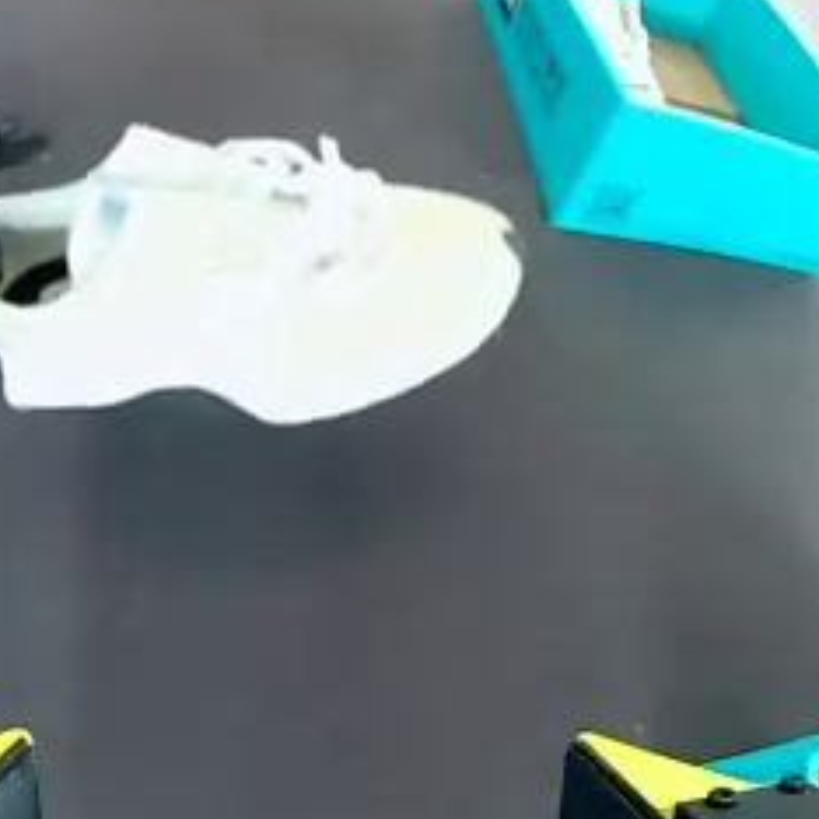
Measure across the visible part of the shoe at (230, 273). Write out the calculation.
Physical span ≈ 12.3 cm
Opposite edges: (223, 401), (238, 142)
Apparent span = sqrt((238 - 223)^2 + (401 - 142)^2) = 259 px
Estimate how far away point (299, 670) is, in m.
0.394
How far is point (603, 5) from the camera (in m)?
0.527
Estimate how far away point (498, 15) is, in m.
0.606
